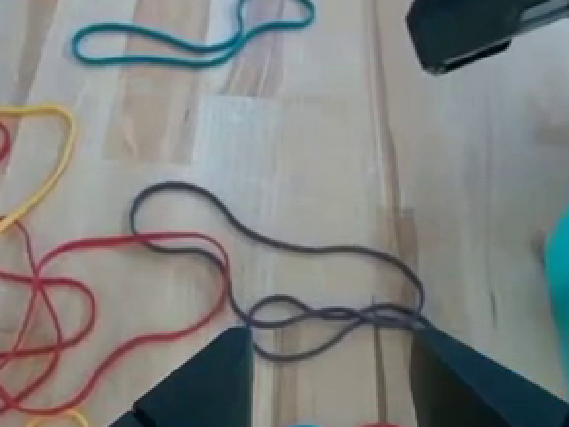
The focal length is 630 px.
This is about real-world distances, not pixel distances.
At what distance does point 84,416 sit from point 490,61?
11.51 inches

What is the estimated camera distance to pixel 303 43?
0.371m

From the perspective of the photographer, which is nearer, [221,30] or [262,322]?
[262,322]

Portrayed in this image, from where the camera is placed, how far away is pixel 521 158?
337 mm

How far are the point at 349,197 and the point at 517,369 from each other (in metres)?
0.110

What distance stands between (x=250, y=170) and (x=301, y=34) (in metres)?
0.104

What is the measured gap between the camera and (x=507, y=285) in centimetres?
29.4

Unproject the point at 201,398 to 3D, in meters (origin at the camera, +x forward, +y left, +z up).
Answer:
(0.076, 0.010, -0.023)

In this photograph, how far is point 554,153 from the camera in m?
0.341

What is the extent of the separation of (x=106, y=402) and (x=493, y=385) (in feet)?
0.660

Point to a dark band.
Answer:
[291, 277]

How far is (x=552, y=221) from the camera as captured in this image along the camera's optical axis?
0.317m

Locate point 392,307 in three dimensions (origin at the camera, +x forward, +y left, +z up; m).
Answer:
(0.282, -0.048, -0.042)

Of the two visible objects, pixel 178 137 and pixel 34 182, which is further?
pixel 178 137

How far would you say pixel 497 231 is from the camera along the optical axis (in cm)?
31.1

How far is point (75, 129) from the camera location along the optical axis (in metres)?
0.322

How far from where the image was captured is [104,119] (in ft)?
1.073

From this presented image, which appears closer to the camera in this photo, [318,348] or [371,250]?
[318,348]
